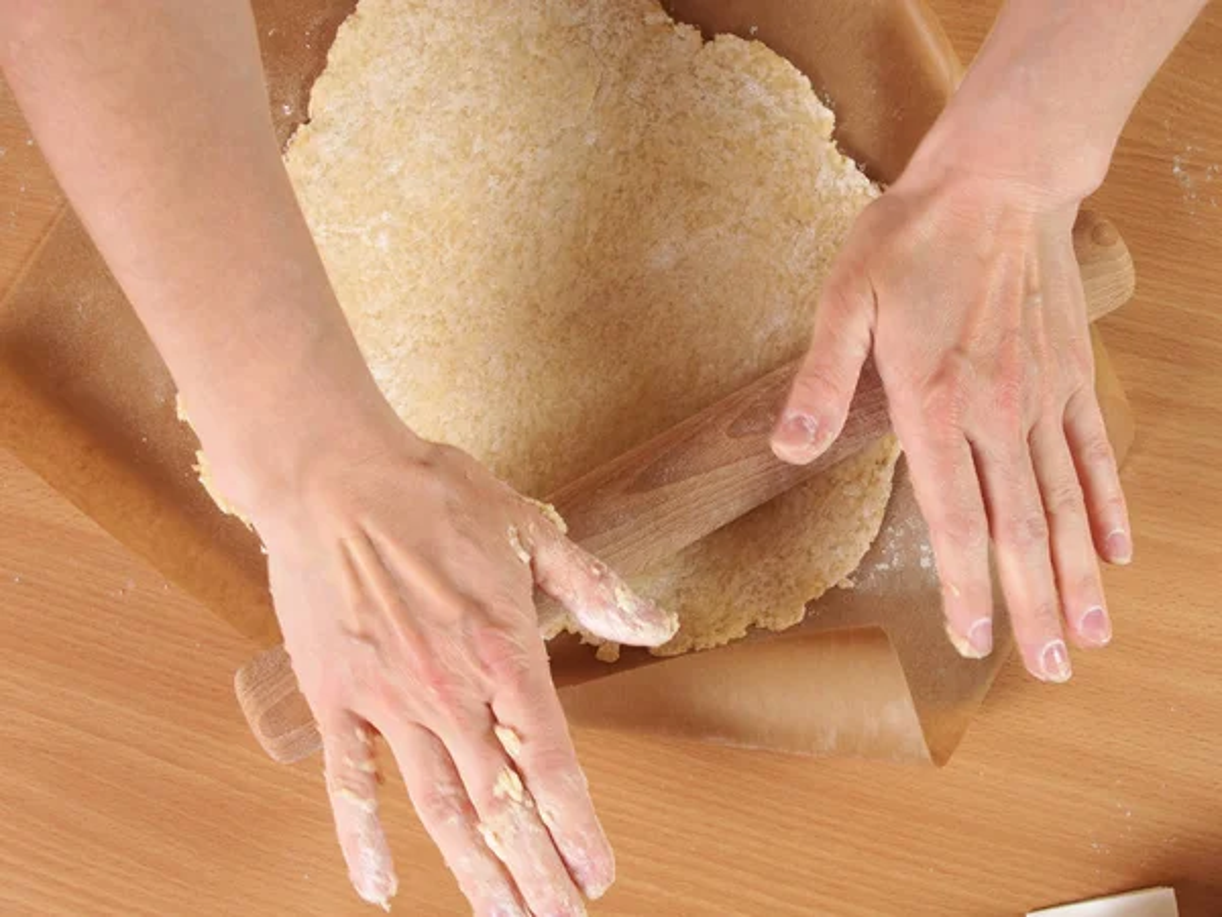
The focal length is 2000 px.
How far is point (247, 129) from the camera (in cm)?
59.5
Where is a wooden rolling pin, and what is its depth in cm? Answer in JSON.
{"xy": [683, 488], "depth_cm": 66.4}
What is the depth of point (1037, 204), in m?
0.65
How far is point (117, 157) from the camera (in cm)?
57.9
